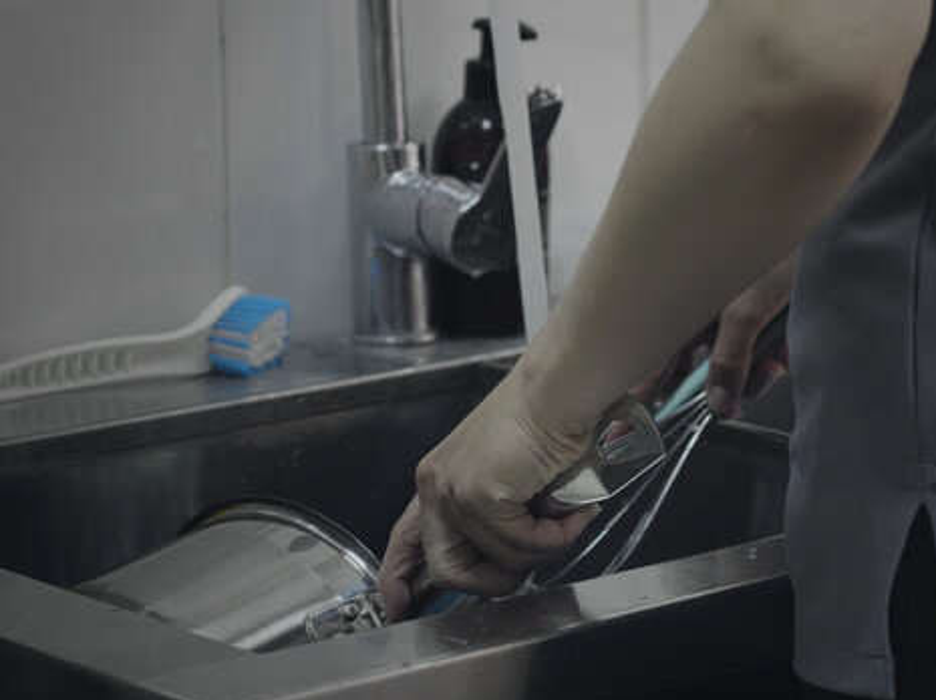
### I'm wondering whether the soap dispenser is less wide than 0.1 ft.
nope

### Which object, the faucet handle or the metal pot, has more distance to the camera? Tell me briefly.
The faucet handle, by depth.

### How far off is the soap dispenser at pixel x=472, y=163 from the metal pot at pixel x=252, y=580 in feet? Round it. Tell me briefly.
Roughly 2 ft.

